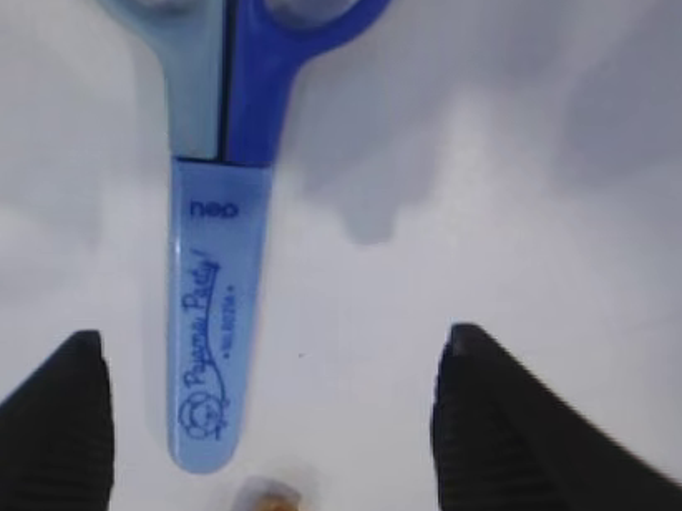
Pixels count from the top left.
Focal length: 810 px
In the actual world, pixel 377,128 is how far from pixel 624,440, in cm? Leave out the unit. 8.5
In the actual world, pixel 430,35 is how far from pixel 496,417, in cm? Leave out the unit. 7.0
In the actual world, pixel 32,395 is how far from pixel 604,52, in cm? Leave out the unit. 10.7
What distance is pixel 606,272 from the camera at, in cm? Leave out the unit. 16.0
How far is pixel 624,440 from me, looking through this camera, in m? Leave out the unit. 0.178
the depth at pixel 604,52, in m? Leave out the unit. 0.141
